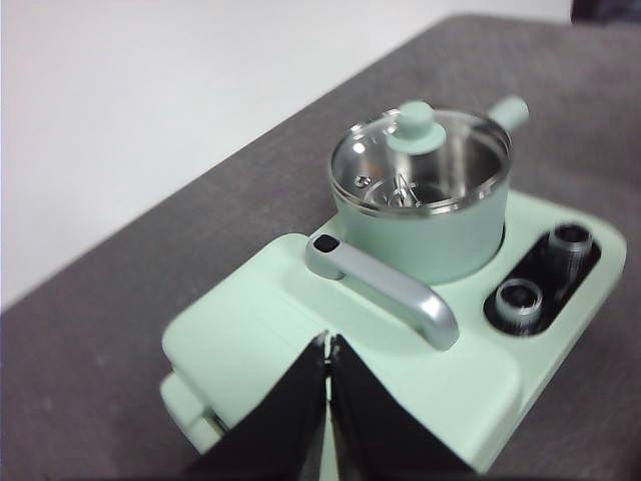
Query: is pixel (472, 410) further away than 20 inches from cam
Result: Nope
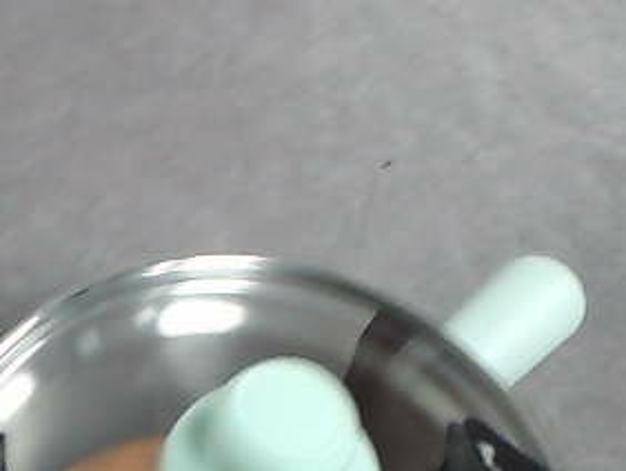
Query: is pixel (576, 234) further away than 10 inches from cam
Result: Yep
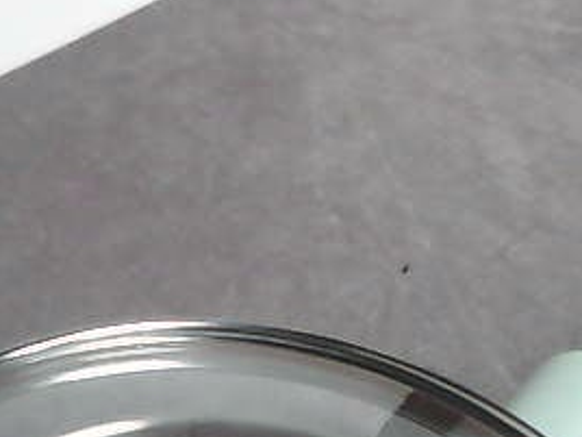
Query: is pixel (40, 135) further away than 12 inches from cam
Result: Yep
